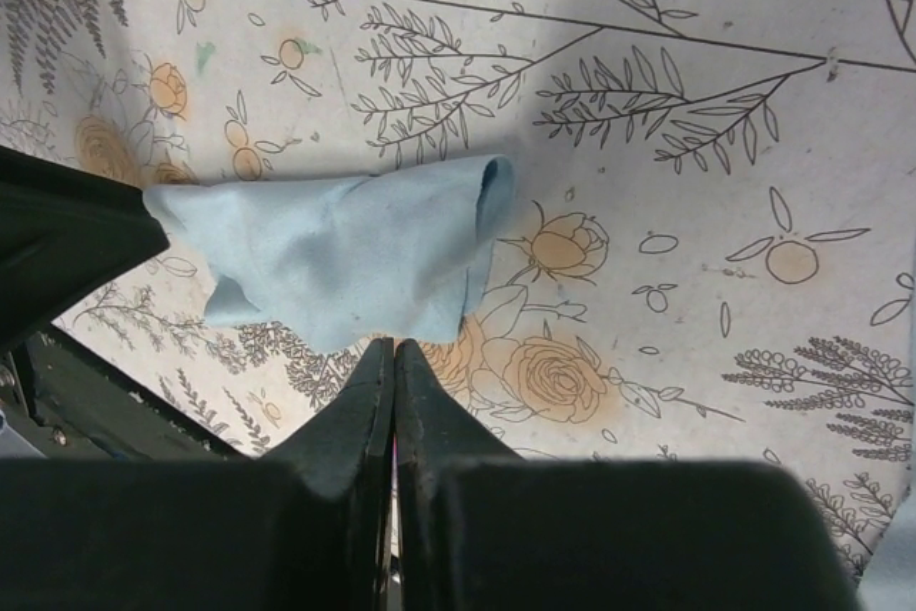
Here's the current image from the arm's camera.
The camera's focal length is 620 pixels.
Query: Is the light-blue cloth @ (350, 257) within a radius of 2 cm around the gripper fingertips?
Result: No.
